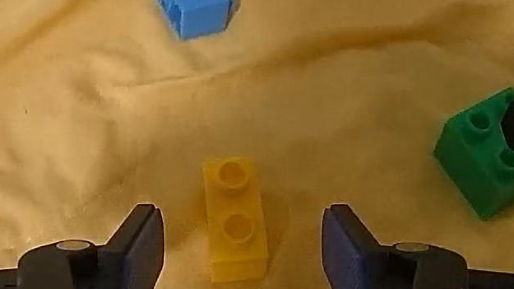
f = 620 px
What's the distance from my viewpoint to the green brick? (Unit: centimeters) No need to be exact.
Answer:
I'd estimate 18 centimeters.
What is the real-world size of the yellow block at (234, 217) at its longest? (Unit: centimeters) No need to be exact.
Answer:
Maybe 4 centimeters.
